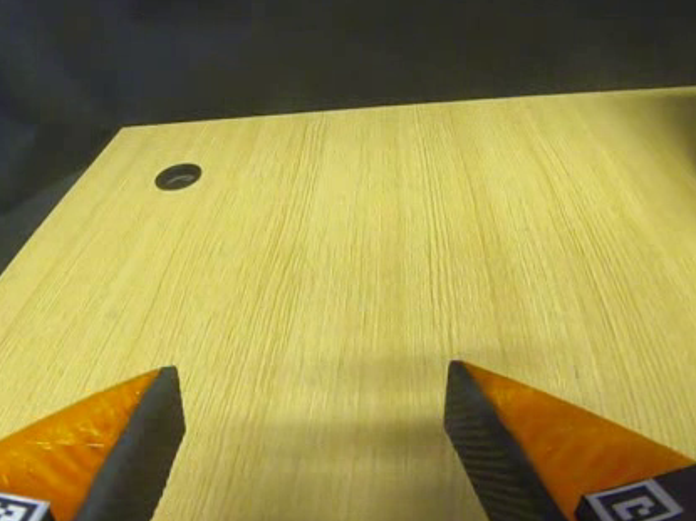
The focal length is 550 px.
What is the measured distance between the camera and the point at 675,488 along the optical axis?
0.08 m

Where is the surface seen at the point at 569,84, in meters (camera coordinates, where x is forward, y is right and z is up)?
(0.523, 0.247, 0.205)

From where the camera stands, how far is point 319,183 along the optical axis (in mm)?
465

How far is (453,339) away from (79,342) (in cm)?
25.1

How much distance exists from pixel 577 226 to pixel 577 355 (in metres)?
0.13

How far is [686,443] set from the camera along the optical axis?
245 mm

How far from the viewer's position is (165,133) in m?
0.55

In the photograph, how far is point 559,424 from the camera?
122 millimetres

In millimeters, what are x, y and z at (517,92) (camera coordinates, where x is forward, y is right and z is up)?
(531, 186, 196)

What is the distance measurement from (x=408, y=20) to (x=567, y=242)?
27.4 centimetres

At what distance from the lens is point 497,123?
20.05 inches

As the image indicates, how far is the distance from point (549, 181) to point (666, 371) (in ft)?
0.72

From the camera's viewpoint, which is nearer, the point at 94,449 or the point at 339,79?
the point at 94,449

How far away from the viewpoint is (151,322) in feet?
1.17

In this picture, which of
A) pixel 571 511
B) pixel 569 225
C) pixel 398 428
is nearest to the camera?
pixel 571 511

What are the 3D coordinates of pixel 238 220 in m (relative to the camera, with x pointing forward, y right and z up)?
(0.436, -0.090, 0.036)

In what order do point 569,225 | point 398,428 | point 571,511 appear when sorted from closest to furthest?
point 571,511
point 398,428
point 569,225

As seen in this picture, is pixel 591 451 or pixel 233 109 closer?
pixel 591 451

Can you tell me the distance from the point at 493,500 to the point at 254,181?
404 millimetres

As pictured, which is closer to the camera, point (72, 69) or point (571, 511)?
point (571, 511)

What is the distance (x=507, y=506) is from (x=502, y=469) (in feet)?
0.04

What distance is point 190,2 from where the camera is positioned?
0.43m

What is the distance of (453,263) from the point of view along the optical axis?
0.38 meters
